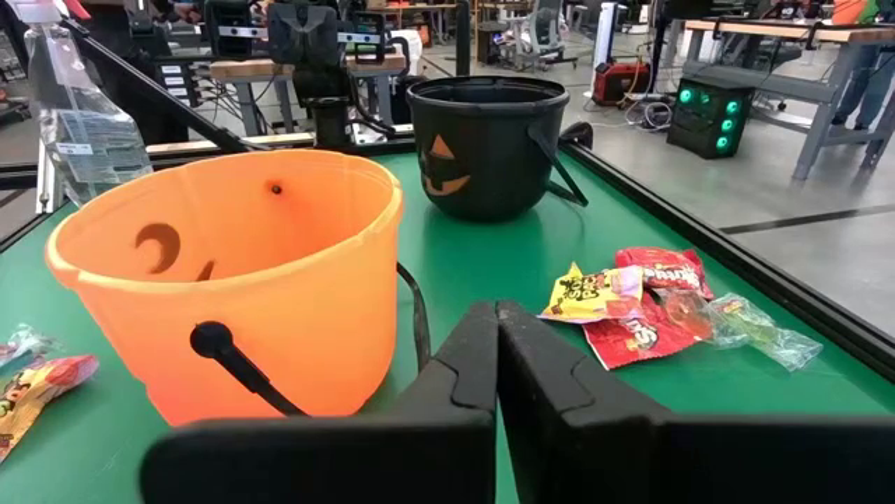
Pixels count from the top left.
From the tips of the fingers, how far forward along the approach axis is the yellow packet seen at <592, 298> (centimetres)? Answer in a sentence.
Depth-wise, along the approach, the yellow packet seen at <592, 298> lies in front of the fingers by 22.0 cm.

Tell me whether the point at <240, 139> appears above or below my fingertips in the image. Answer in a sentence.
The point at <240, 139> appears above the fingertips in the image.

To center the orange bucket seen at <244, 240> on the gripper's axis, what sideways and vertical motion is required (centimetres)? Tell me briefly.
Shift 16.1 cm left and 5.5 cm down.

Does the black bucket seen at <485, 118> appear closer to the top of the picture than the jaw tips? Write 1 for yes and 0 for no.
1.

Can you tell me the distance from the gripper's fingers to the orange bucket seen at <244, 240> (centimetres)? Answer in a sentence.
The distance from the fingertips to the orange bucket seen at <244, 240> is 28.1 cm.

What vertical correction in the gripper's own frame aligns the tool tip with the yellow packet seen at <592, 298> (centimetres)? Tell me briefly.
It's 10.2 cm down.

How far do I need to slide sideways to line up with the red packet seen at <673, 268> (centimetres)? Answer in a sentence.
The left-right offset of the red packet seen at <673, 268> with respect to the end effector is 19.0 cm right.

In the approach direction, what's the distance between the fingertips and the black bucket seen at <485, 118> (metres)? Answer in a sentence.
Moving straight along its axis, the tool tip reaches the level of the black bucket seen at <485, 118> after 0.363 m.

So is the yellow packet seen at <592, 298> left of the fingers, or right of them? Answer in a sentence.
To grasp the yellow packet seen at <592, 298>, the jaws have to slide right.

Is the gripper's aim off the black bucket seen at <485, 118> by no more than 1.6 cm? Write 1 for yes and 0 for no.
0

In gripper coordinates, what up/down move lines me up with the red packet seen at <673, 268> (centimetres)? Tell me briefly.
You'd move 9.8 cm down.

